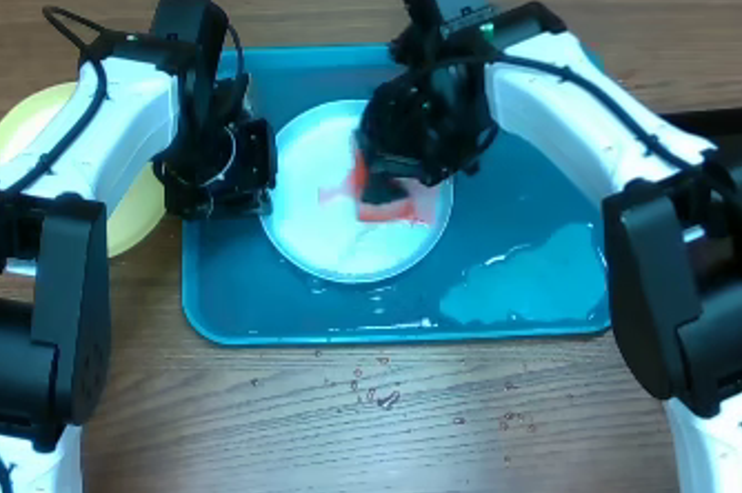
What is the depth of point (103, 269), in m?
0.541
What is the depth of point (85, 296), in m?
0.518
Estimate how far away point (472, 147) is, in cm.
89.1
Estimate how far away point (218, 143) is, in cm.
81.6
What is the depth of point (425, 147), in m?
0.848
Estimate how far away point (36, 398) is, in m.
0.527
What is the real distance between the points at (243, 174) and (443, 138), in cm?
16.9
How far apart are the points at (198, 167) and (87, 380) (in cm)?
29.8
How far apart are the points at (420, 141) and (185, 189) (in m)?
0.204
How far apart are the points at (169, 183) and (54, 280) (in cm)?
36.7
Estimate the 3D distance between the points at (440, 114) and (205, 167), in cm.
19.6
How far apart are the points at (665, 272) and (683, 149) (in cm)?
7.5
